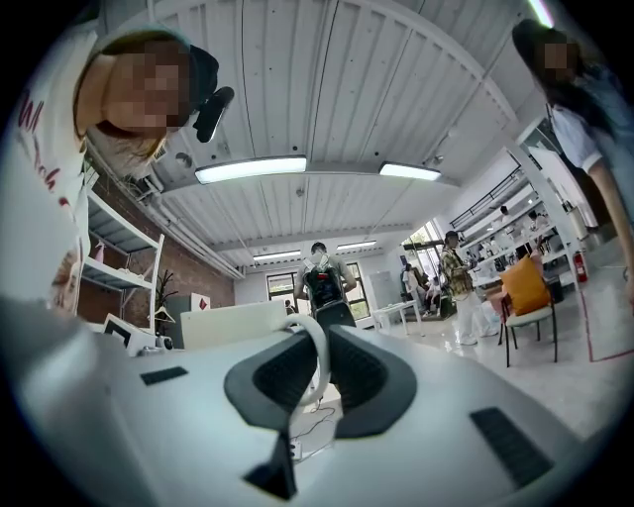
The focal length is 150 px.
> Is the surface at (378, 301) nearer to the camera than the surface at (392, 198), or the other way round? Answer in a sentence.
Measured from the camera, the closer of the surface at (392, 198) and the surface at (378, 301) is the surface at (392, 198).
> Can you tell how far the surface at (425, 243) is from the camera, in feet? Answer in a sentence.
The surface at (425, 243) appears at a camera distance of 16.8 ft.
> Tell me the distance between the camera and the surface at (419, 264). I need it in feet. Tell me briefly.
The depth of the surface at (419, 264) is 16.4 ft.
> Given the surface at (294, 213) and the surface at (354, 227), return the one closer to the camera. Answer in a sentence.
Out of the surface at (294, 213) and the surface at (354, 227), closest to the camera is the surface at (294, 213).
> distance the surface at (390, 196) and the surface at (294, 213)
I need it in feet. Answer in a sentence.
The vector from the surface at (390, 196) to the surface at (294, 213) has a length of 6.8 ft.
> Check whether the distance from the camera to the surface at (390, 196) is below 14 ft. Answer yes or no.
Yes
